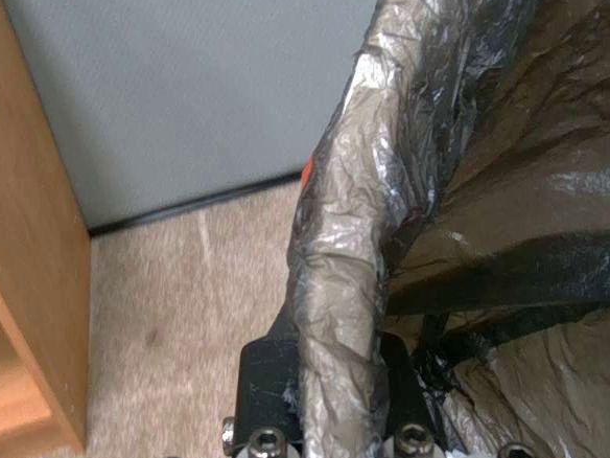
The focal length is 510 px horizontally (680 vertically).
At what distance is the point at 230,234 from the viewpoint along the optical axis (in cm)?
86.5

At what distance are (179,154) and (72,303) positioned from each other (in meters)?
0.250

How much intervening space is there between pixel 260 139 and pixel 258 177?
0.063 meters

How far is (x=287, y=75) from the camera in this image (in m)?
0.793

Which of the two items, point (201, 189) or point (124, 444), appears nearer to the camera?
point (124, 444)

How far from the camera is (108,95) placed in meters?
0.744

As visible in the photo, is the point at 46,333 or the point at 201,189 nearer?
the point at 46,333

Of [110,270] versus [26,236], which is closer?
[26,236]

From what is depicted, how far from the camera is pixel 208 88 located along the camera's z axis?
0.767 meters

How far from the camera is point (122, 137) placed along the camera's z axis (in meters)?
0.794

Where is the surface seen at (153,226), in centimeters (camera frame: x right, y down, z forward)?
(-26.9, -0.3, 88.7)

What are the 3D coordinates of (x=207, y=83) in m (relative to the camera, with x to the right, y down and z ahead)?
(-0.146, -0.161, 0.761)

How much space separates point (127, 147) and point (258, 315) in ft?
0.958

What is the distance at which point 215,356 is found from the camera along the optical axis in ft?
2.379

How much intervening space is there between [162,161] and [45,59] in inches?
8.38

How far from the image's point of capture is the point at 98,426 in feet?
2.196

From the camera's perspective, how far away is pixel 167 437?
25.73 inches

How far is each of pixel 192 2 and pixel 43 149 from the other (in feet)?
0.869

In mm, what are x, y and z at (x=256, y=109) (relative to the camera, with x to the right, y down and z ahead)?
(-79, -142, 820)

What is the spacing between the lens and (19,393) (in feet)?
2.033

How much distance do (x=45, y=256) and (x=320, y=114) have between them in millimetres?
456
